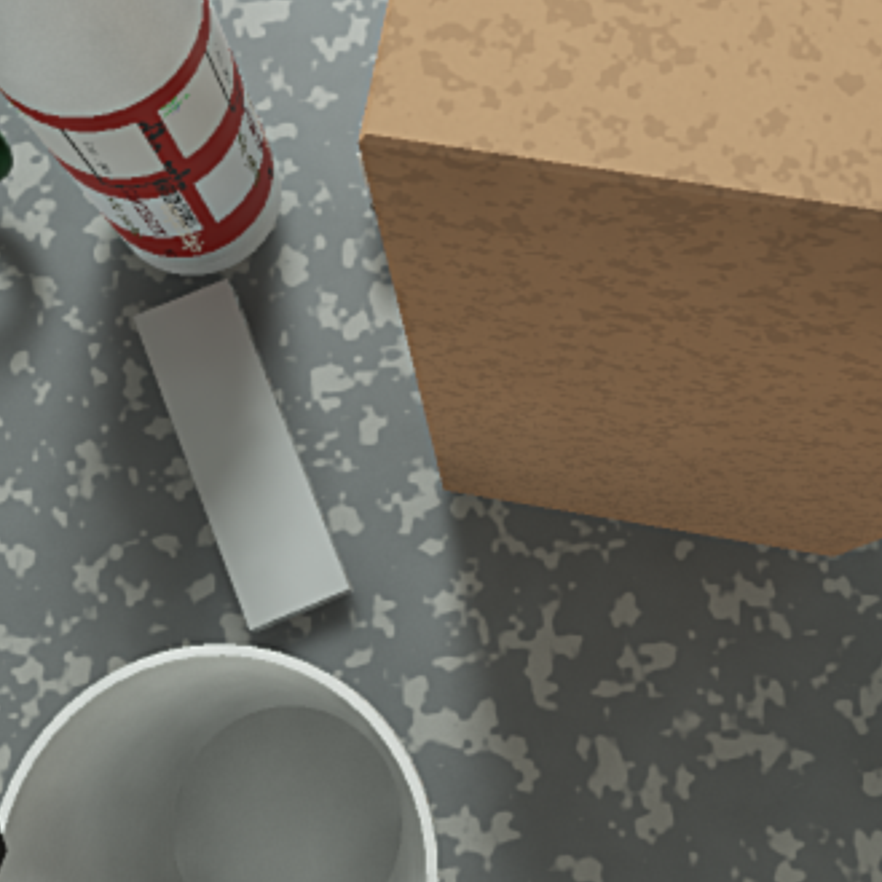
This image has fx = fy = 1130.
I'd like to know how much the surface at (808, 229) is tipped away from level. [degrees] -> 90°
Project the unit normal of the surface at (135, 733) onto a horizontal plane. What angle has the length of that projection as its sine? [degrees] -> 82°
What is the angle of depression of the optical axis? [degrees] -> 77°
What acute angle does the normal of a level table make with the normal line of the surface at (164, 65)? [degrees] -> 90°
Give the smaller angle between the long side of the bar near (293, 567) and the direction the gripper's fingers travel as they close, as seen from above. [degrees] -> 68°
